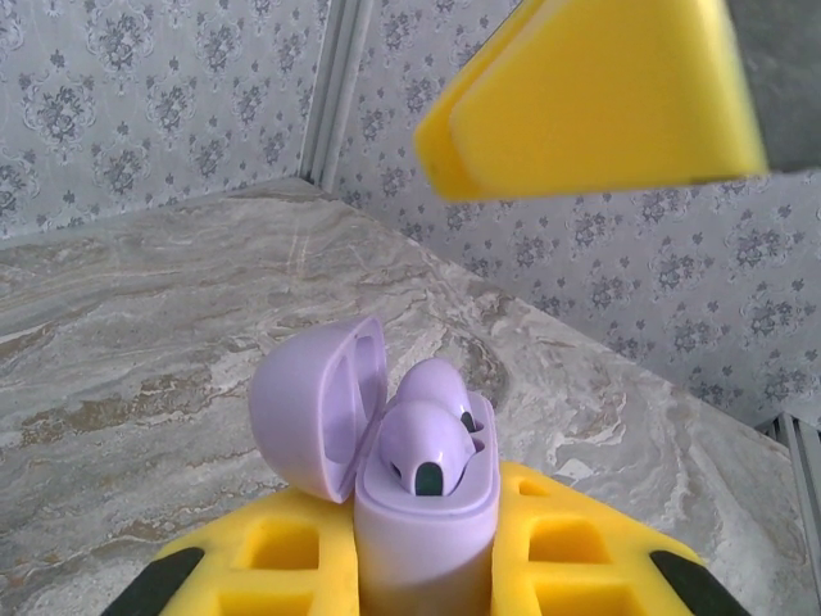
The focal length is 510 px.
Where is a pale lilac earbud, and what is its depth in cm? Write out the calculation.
Pixel: (426, 445)
Endpoints: (383, 421), (462, 474)
Size in the image = sqrt((462 - 383)**2 + (474 - 421)**2) = 95 px
Actual size ~ 1.3 cm
Distance from the camera = focal length * actual size / size in the image = 510 * 1.3 / 95 = 7.0 cm
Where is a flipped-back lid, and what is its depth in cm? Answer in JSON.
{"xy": [317, 390], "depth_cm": 6.4}
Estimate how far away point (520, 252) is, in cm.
70.5
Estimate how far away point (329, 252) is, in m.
0.59
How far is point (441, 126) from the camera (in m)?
0.09
